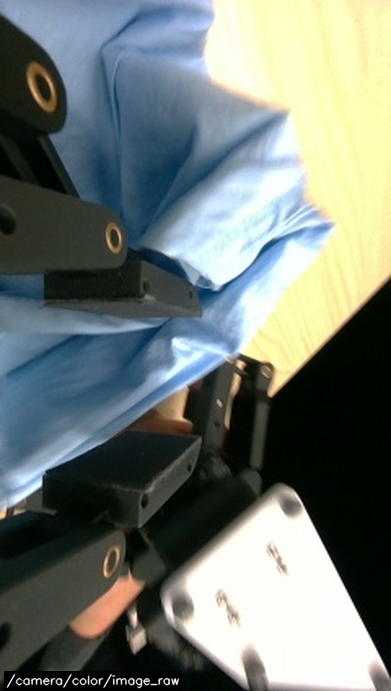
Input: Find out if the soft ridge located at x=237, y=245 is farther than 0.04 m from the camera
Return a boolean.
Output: true
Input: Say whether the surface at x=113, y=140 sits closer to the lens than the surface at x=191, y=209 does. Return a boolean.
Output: false
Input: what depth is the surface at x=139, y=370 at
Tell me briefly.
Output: Somewhere near 0.123 m.
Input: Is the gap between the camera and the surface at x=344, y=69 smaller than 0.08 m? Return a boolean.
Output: false
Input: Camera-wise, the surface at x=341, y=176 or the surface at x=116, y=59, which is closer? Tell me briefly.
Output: Going with the surface at x=116, y=59.
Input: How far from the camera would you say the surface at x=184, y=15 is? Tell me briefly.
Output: Somewhere near 0.121 m.
